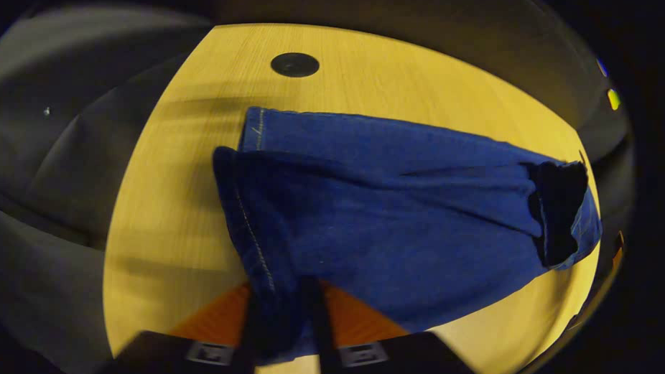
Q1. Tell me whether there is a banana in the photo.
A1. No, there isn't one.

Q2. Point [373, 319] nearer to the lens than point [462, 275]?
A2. yes

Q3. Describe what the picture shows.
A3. A gripper with orange and black fingers reaches toward a blue denim garment lying on a yellowish wood-grain table, which also has a round black disc on its surface.

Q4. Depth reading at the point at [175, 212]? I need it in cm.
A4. 14.0 centimetres

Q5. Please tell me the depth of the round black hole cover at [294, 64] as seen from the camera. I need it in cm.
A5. 21.8 centimetres

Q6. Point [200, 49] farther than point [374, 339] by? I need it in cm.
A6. 13.6 centimetres

